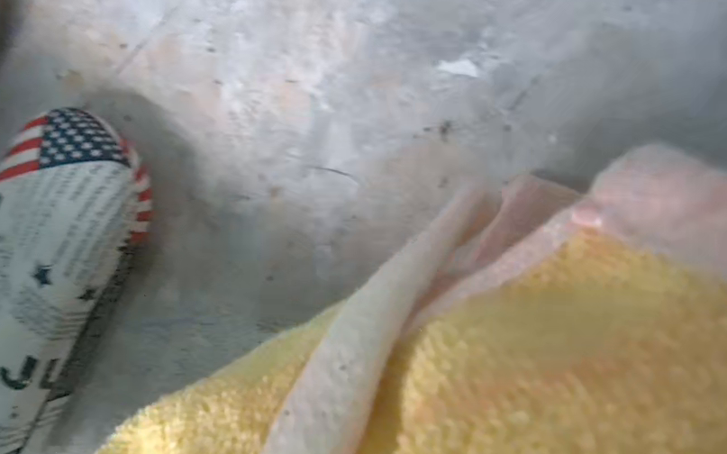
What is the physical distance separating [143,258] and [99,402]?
0.196 feet

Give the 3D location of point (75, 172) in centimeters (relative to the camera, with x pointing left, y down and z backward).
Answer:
(9.5, -1.7, -18.7)

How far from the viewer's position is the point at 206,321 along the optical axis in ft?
0.688

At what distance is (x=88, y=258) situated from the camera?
0.187m

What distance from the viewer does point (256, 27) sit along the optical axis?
0.204 m

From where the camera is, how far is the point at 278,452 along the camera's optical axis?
80mm

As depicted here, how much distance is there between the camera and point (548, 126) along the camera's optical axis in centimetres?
18.5

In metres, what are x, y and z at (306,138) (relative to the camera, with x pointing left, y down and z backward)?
(0.020, -0.026, -0.201)

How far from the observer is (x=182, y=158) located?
0.694ft

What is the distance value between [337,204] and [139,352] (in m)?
0.094

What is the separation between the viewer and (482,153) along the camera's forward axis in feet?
0.620

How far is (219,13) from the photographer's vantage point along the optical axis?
20.7 centimetres

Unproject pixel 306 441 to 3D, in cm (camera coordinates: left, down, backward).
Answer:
(0.8, 2.7, -8.1)

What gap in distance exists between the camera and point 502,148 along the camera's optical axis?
0.188 metres

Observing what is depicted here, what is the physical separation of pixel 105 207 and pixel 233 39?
69mm

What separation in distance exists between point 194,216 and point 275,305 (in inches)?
1.68

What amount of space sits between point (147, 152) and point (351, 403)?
0.159 m
